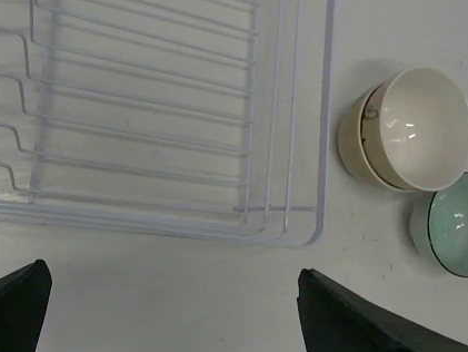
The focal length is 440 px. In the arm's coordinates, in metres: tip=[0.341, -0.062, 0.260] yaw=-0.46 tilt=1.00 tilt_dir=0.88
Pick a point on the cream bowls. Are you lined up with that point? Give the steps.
Cream bowls: at (408, 129)
Going straight down, the gripper lands at: (87, 263)
Gap right in the image ≈ 0.329 m
Gap up in the image ≈ 0.147 m
Image right, in the arm's axes = (cos(yaw), sin(yaw)) = (cos(-0.46), sin(-0.46)) = (0.896, -0.444)
Image up, in the arm's axes = (-sin(yaw), cos(yaw)) = (0.444, 0.896)
Move = gap right × image right + gap up × image up = 0.329 × (0.896, -0.444) + 0.147 × (0.444, 0.896) = (0.360, -0.014) m
Goal = tip + move = (0.341, -0.062) + (0.360, -0.014) = (0.701, -0.076) m
Length of the move = √(0.360² + (-0.014)²) = 0.360 m
Lined up (within 0.02 m)? 0.360 ≥ 0.02, so no
